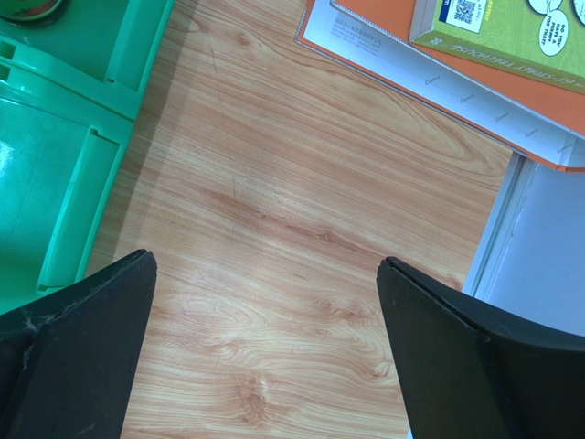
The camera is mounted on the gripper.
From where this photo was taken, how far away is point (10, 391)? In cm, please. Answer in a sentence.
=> The picture puts point (10, 391) at a depth of 6.4 centimeters.
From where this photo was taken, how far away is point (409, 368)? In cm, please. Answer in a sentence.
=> The picture puts point (409, 368) at a depth of 11.9 centimeters.
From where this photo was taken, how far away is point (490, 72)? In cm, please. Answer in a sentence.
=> The picture puts point (490, 72) at a depth of 27.2 centimeters.
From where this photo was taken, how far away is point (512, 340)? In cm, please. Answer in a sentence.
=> The picture puts point (512, 340) at a depth of 7.1 centimeters.
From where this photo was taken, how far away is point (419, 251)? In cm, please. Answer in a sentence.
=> The picture puts point (419, 251) at a depth of 34.9 centimeters.
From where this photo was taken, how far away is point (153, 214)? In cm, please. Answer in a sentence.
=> The picture puts point (153, 214) at a depth of 27.1 centimeters.
